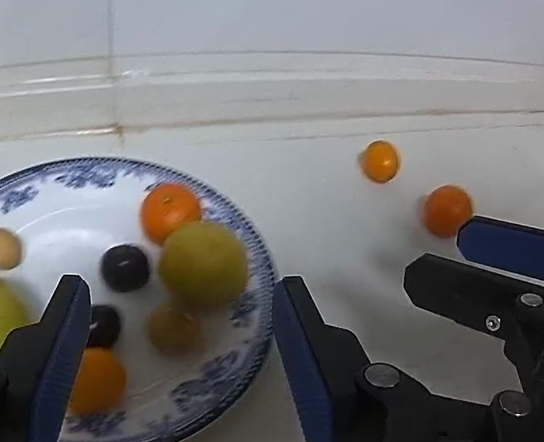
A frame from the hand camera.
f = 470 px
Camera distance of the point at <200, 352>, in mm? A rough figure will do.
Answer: 245 millimetres.
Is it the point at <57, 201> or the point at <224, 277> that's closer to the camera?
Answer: The point at <224, 277>.
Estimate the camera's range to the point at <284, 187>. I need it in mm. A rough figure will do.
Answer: 363 millimetres.
